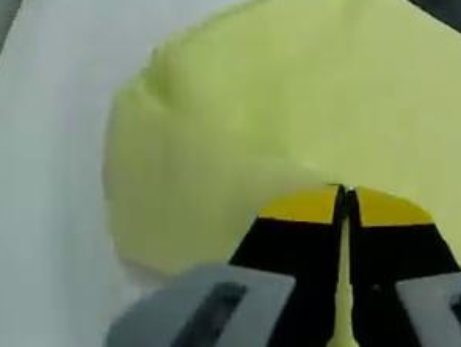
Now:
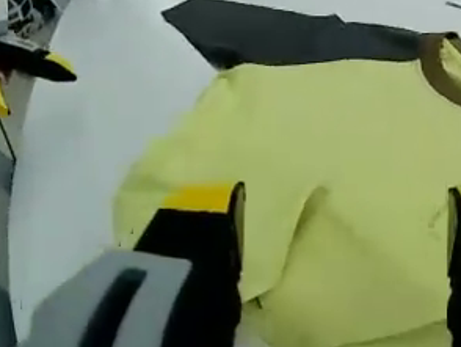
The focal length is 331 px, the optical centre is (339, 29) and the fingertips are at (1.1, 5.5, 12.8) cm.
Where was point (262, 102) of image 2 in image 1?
[362, 27]
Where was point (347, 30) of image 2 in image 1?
out of view
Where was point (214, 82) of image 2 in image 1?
out of view
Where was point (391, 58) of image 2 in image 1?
out of view
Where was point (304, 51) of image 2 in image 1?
out of view
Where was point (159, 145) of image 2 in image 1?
[229, 17]
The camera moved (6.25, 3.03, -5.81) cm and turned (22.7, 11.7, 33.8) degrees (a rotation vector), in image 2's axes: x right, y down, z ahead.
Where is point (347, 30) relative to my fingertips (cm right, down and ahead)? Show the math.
Match in image 1: out of view, so can't triangulate
Depth: about 35.5 cm
Right of the camera = (x - centre x) * depth / focal length = (347 - 339) * 35.5 / 331 = 0.9 cm
Down from the camera = (y - centre y) * depth / focal length = (30 - 29) * 35.5 / 331 = 0.1 cm
From the fingertips = (right, down, depth) - fingertips = (0.9, 0.1, 35.5) - (1.1, 5.5, 12.8) = (-0.2, -5.4, 22.7) cm
Between the fingers? no
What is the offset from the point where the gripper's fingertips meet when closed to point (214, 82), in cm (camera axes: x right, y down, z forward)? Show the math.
Match in image 1: out of view, so can't triangulate
Depth: about 29.3 cm
Right of the camera: about -11.8 cm
Down from the camera: about 5.0 cm
From the fingertips = (right, down, depth) - fingertips = (-11.8, 5.0, 29.3) - (1.1, 5.5, 12.8) = (-12.9, -0.5, 16.5) cm
Between the fingers? no
